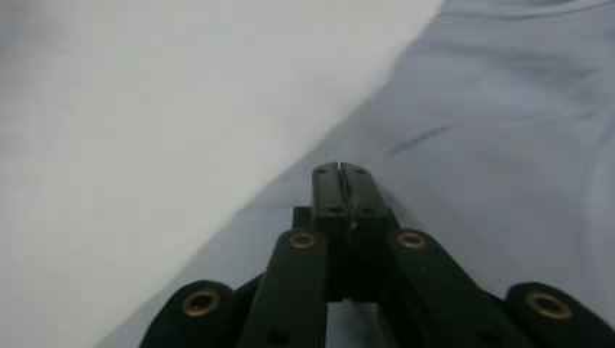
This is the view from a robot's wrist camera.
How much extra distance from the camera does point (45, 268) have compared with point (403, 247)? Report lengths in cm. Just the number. 9.8
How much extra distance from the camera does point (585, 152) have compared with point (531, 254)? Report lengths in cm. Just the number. 2.9
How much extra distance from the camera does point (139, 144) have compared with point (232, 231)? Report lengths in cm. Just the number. 3.1
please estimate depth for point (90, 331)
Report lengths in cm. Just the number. 15.1
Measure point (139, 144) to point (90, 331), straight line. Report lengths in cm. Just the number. 10.4
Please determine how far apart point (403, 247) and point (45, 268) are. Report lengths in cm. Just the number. 19.1
